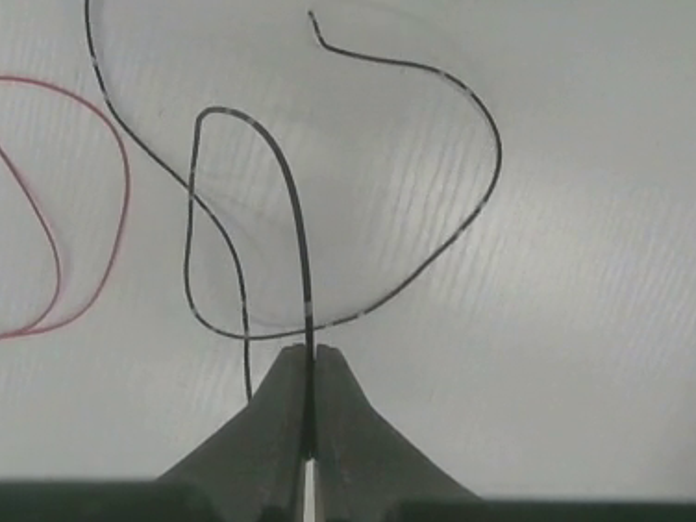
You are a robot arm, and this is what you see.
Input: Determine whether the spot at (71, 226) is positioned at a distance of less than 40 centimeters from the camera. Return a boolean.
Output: True
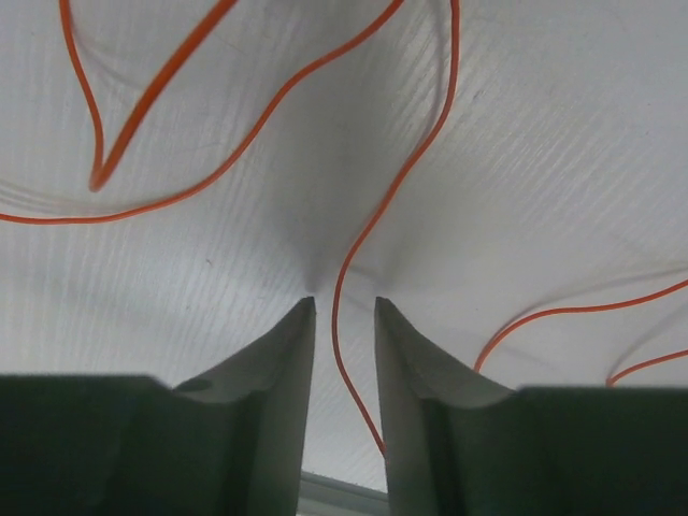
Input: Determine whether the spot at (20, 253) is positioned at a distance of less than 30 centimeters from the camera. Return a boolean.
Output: True
